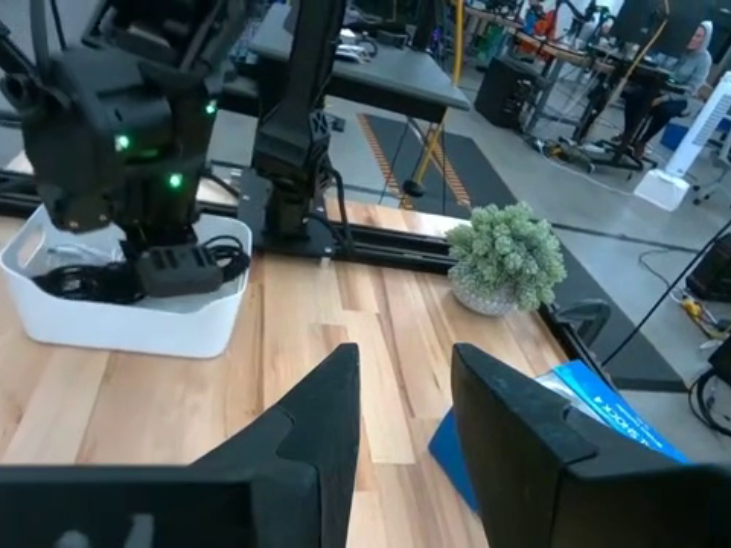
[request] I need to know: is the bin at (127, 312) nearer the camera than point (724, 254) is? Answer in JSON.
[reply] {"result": true}
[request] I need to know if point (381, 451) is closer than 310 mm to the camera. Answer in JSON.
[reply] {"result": false}
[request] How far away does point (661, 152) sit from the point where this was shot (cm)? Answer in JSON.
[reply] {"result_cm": 502.2}
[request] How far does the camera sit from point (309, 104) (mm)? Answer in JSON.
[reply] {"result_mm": 551}
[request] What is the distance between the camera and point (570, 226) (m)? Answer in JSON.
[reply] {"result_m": 3.344}
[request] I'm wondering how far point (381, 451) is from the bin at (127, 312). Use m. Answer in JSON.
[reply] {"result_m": 0.253}
